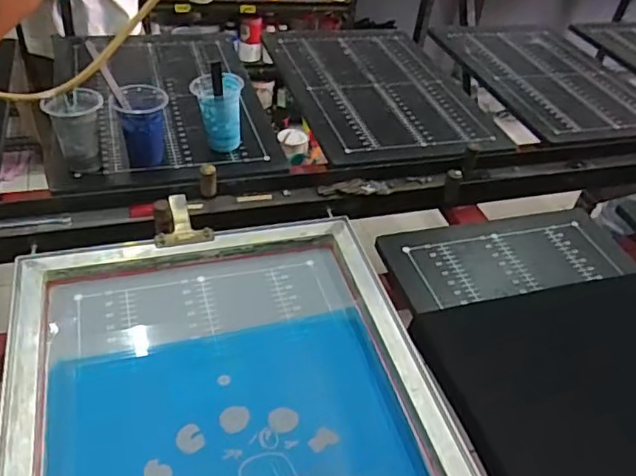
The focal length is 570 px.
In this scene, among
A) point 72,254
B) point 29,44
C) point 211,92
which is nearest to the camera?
point 72,254

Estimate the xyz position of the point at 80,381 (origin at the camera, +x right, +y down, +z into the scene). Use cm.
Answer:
(-27.5, 16.7, 66.7)

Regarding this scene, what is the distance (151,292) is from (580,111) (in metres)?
1.096

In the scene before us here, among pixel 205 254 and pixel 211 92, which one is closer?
pixel 205 254

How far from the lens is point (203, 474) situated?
0.599m

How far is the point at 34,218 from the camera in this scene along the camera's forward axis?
34.08 inches

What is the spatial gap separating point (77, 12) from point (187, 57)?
0.298 metres

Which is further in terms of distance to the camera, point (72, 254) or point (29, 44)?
point (29, 44)

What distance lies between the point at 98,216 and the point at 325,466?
523mm

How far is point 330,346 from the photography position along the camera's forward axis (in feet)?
2.429

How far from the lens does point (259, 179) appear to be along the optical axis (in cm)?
97.9

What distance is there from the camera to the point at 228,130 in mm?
1042

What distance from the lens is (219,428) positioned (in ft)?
2.111

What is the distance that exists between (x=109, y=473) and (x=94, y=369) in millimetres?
135

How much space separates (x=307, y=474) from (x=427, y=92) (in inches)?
40.00

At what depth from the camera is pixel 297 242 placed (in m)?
0.889

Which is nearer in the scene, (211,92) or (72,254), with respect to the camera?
(72,254)

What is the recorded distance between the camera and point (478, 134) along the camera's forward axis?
1.245m

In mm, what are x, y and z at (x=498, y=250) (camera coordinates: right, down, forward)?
(291, 21, 928)

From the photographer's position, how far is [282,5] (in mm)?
2741

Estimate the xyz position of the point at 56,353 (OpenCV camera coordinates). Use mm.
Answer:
(-315, 139, 691)

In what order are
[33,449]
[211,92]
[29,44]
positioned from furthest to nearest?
[29,44], [211,92], [33,449]

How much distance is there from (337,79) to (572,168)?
564mm
